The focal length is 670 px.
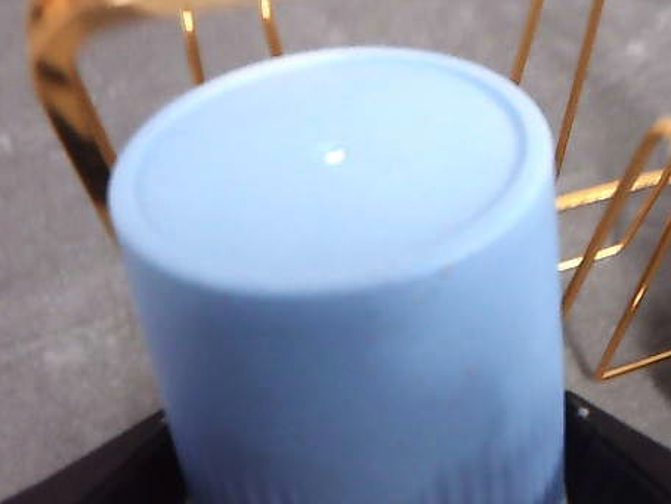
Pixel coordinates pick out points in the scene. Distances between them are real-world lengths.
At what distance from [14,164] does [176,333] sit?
1.001ft

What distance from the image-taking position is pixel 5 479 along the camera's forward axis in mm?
242

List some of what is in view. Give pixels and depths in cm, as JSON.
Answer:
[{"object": "cup", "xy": [343, 325], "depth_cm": 7.2}]

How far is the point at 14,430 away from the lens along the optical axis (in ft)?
0.833

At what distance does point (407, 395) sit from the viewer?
0.077 m

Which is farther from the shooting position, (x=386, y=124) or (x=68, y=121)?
(x=68, y=121)

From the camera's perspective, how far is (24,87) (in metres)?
0.385

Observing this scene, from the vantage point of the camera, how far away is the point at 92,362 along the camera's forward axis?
27.0 cm

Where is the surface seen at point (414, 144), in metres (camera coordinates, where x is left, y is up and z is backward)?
(-0.010, 0.014, -0.086)

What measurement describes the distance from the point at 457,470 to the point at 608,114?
1.022 feet

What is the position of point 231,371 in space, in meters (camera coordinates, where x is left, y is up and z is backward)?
(0.012, -0.014, -0.078)

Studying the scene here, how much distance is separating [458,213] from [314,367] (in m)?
0.024

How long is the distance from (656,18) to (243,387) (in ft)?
1.361

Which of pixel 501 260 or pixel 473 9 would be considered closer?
pixel 501 260

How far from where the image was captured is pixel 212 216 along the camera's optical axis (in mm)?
80

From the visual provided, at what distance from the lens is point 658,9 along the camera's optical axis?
40.9 centimetres

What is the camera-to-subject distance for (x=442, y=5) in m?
0.422

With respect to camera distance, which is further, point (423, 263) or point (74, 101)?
point (74, 101)
